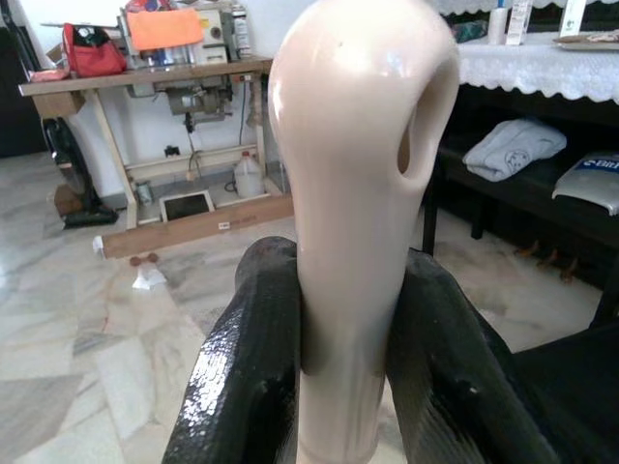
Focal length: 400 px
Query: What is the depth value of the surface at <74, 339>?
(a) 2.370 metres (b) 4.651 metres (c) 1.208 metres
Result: c
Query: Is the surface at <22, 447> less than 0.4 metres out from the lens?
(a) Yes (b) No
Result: b
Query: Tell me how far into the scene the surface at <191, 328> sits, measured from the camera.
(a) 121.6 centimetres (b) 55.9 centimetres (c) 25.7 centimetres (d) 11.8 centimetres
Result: a
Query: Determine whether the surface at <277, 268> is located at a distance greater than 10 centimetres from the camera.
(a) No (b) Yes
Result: a
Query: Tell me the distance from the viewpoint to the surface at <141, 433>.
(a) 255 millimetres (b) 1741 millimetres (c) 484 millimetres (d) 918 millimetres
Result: d
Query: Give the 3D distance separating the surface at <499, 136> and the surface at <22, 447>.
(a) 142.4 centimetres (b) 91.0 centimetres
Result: a
